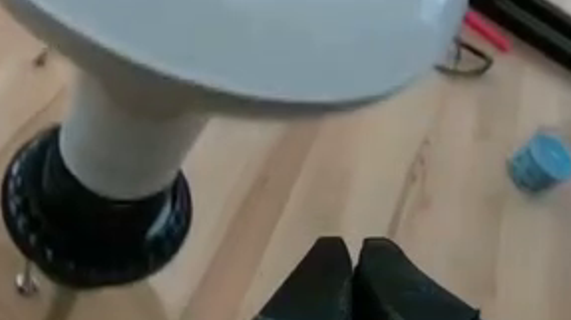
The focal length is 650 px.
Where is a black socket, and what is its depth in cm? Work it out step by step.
Location: (96, 199)
Edge pixels: (3, 183), (177, 250)
Span in pixels = sqrt((177 - 3)**2 + (250 - 183)**2) = 186 px
Actual span ~ 5.2 cm
Distance = focal length * actual span / span in pixels = 650 * 5.2 / 186 = 18.2 cm
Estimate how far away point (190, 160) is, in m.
0.45
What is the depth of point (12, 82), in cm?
43.2
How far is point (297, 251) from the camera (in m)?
0.45
